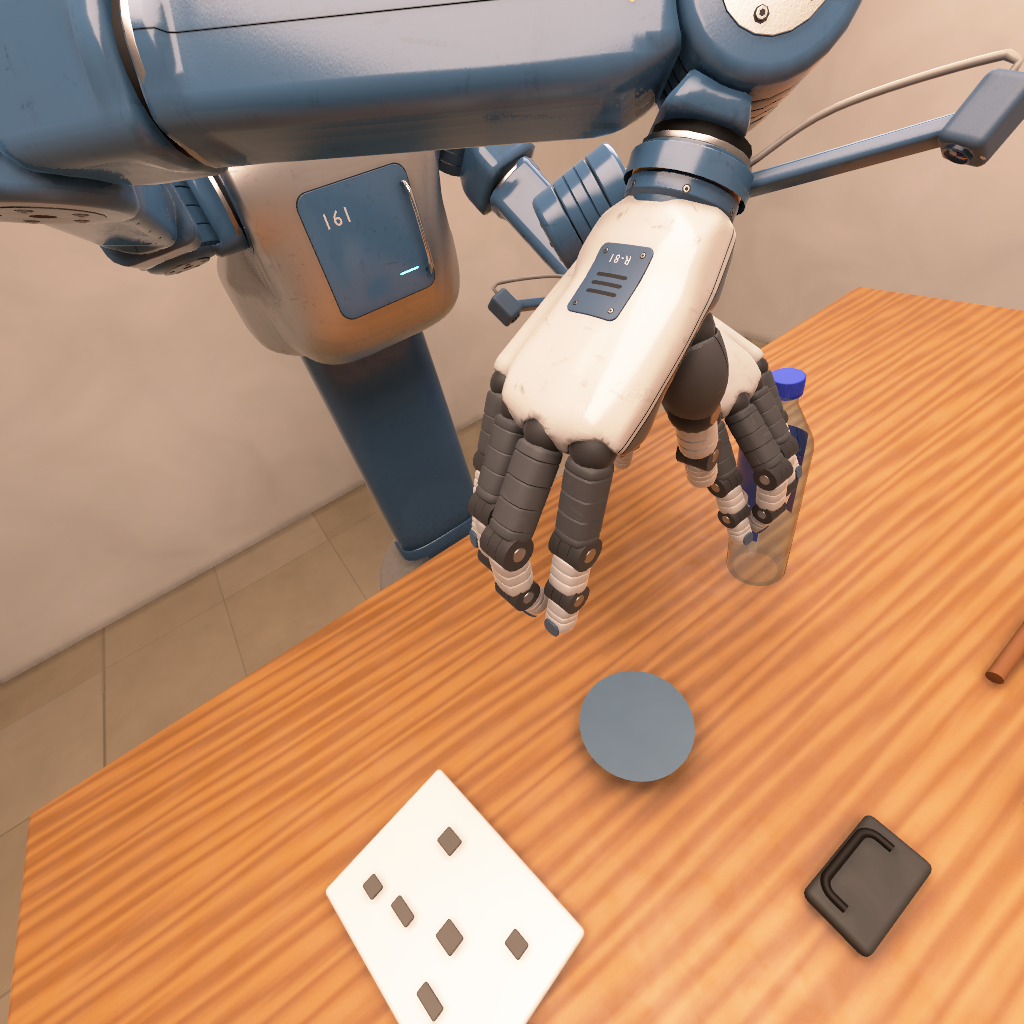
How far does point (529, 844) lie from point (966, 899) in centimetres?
37.8

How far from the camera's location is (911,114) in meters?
1.686

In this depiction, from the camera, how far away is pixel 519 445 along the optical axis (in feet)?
0.885

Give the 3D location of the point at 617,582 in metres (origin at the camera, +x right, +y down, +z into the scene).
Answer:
(0.156, 0.104, 0.742)

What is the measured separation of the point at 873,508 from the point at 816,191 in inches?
76.83

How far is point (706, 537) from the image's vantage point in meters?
0.769

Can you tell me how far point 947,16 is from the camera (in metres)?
1.511

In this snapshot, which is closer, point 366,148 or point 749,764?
point 366,148

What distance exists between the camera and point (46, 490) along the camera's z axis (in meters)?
1.696

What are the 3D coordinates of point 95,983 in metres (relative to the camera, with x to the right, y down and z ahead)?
(-0.423, 0.479, 0.509)

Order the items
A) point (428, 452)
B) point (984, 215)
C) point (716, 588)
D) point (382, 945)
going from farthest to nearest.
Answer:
point (984, 215), point (428, 452), point (716, 588), point (382, 945)

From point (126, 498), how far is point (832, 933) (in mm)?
2242

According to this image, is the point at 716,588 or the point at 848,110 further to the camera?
the point at 848,110

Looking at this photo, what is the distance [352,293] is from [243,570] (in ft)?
5.426

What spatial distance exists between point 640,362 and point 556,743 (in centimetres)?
49.1

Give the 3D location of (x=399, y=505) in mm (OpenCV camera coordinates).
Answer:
(-303, -18, 1351)

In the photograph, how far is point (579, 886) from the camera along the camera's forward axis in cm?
48.5

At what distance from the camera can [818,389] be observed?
984 millimetres

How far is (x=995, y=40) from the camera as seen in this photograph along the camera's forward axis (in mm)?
1461

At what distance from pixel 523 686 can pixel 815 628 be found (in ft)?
1.226

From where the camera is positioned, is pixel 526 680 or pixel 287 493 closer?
pixel 526 680

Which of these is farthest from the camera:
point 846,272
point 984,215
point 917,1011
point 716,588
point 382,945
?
point 846,272

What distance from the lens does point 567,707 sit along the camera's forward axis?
61.8cm
